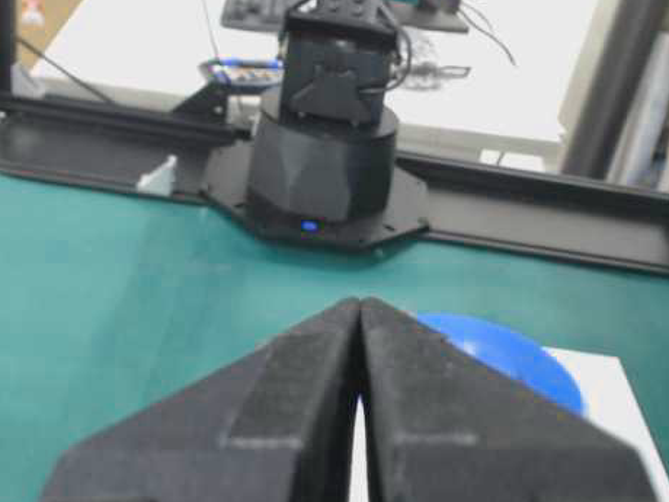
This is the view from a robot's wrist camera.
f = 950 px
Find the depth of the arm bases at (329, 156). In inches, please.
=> 24.7 inches
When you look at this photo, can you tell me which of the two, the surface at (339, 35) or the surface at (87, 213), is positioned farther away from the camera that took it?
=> The surface at (87, 213)
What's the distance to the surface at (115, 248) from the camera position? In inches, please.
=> 25.1 inches
